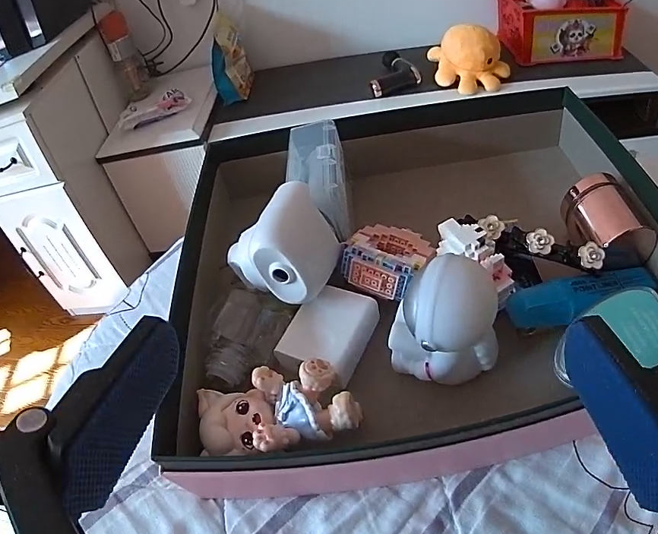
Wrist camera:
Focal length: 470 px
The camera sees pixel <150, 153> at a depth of 40.9in.
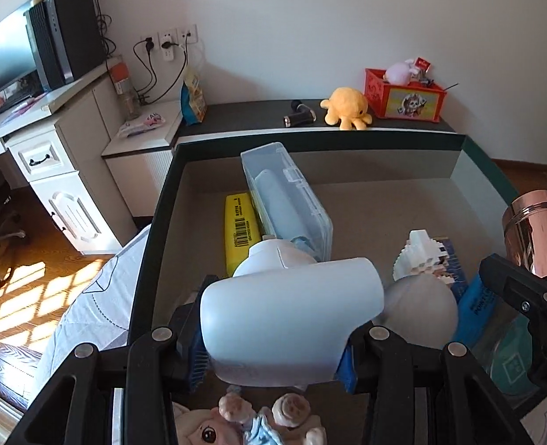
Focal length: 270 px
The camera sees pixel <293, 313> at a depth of 3.0in.
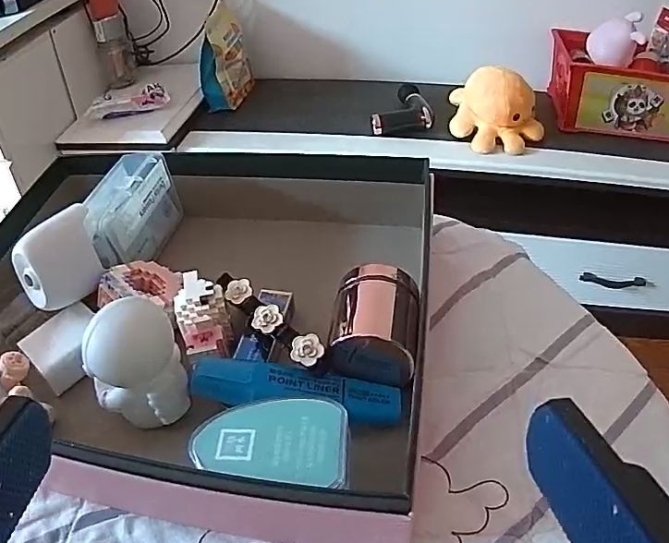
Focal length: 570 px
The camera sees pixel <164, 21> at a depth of 51.2in.
